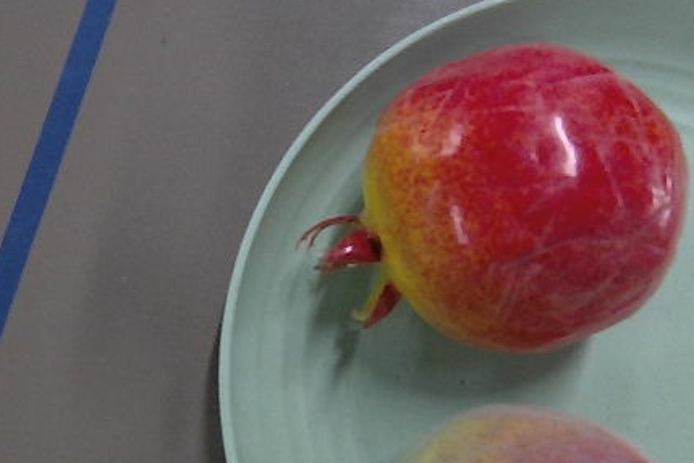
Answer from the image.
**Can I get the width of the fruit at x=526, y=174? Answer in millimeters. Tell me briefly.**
The fruit at x=526, y=174 measures 76 mm across.

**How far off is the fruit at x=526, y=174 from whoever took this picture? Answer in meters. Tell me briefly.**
From the viewpoint of this photo, the fruit at x=526, y=174 is 0.162 m away.

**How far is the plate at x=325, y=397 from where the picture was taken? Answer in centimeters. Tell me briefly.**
In camera coordinates, the plate at x=325, y=397 has a depth of 22.0 cm.

